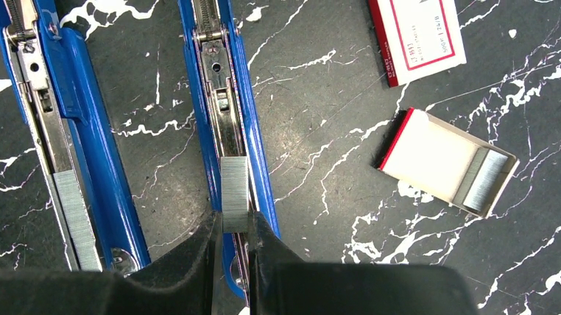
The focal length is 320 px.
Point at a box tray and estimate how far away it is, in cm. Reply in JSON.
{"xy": [429, 151], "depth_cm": 18.5}
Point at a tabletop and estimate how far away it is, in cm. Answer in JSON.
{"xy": [337, 243], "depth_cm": 19.5}
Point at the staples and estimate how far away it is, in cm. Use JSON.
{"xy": [235, 187], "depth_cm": 14.8}
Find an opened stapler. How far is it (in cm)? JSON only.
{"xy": [223, 96], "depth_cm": 15.3}
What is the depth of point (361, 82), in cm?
18.0
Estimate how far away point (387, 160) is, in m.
0.18
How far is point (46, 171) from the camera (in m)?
0.15
